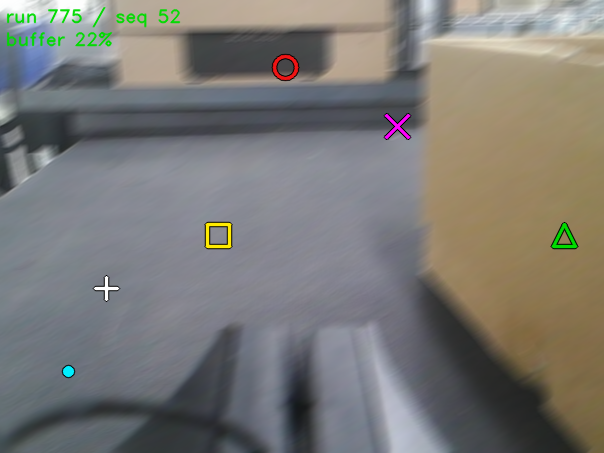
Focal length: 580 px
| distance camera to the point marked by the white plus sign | 491 mm. |
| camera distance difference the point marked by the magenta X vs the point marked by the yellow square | 466 mm. |
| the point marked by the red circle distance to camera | 1041 mm. |
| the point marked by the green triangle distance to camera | 293 mm. |
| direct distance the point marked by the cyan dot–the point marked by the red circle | 770 mm. |
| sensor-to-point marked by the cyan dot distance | 384 mm. |
